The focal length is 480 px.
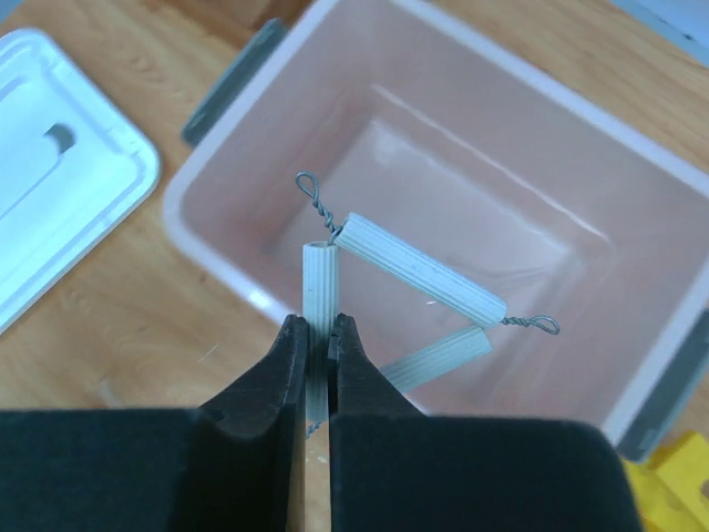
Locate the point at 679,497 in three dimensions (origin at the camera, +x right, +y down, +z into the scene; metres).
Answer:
(0.203, 0.144, 0.299)

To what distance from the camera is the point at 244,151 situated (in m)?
0.312

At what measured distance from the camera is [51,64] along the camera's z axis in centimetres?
45.0

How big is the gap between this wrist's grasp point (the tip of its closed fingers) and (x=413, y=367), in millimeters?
31

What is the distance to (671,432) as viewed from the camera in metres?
0.392

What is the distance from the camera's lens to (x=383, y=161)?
429mm

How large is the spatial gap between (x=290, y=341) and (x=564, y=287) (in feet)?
1.144

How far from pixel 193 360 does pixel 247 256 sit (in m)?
0.115

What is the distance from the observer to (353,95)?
0.401 metres

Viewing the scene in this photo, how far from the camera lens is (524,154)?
0.351 metres

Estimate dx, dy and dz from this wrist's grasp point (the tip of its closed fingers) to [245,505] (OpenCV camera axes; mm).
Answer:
(-3, 9, -95)

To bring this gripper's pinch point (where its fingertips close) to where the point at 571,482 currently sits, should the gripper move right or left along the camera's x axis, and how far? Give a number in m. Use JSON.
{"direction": "right", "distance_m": 0.024}

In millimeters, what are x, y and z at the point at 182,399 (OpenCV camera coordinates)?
(-148, 115, 405)

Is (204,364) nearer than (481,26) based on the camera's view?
Yes

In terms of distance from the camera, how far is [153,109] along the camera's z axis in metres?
0.447

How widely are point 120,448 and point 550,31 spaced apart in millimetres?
516

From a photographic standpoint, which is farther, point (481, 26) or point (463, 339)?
point (481, 26)

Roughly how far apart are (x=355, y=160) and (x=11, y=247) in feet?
1.064

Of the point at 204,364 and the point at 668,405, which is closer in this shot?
the point at 668,405

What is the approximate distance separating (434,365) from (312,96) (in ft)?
0.844

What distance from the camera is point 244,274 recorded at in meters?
0.274

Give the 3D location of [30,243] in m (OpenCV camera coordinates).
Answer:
(-0.296, -0.021, 0.425)

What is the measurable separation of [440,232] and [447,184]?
0.044 m

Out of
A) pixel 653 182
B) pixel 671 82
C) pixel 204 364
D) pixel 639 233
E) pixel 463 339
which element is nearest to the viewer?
pixel 463 339

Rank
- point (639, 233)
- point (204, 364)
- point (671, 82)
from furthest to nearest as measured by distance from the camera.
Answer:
point (671, 82)
point (204, 364)
point (639, 233)

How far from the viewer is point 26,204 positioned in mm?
431

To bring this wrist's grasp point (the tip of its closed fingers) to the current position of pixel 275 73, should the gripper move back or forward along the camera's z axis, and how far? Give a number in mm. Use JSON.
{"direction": "forward", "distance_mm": 142}
